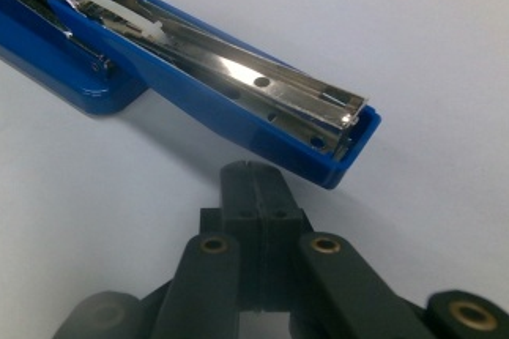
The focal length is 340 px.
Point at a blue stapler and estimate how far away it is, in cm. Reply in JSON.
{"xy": [90, 35], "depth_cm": 11.7}
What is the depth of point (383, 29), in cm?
16.8
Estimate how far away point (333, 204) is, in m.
0.12
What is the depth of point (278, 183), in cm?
8.8
